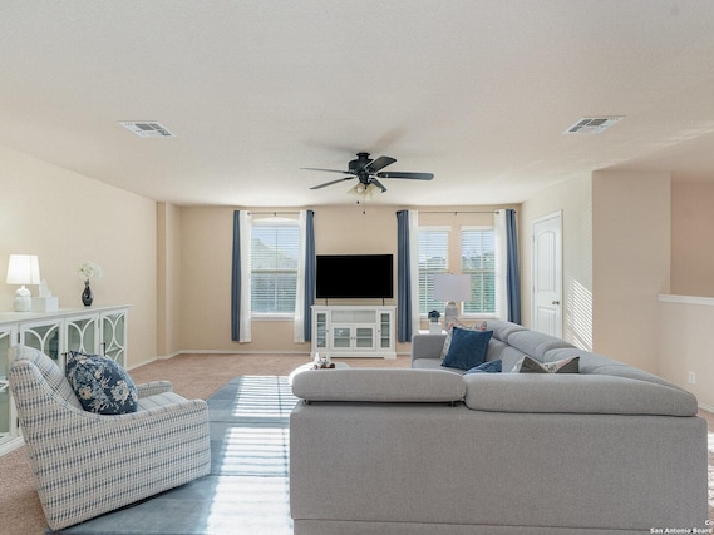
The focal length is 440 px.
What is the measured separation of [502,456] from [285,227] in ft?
19.6

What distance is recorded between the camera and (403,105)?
117 inches

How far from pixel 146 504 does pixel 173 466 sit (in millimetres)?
218

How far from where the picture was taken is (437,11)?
191 cm

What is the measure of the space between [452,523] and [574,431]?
65 cm

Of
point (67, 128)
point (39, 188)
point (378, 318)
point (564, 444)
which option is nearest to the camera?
point (564, 444)

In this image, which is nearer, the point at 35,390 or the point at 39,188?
the point at 35,390

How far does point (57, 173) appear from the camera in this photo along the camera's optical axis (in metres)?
4.57

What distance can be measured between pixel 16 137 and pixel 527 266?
6.36 meters

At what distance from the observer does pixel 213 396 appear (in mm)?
4584

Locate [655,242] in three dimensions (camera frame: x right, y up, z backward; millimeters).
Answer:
(3346, 282, -4927)

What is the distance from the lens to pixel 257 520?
7.46 feet

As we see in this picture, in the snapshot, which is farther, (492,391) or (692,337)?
(692,337)

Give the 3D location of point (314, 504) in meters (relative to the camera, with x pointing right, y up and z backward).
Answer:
(-0.19, -1.04, -1.92)

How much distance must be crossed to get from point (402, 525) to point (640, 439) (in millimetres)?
1072

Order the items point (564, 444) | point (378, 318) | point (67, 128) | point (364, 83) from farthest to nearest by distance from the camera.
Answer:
point (378, 318) > point (67, 128) > point (364, 83) > point (564, 444)

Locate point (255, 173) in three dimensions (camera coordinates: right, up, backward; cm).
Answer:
(-114, 106, -492)

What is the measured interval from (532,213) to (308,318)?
3837 mm

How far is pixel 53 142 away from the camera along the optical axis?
3.73 m

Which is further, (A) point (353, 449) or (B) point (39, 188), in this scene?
(B) point (39, 188)

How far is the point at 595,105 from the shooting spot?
3.00 m

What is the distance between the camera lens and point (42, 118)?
3174 millimetres

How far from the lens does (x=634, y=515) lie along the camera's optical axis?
1.84 meters
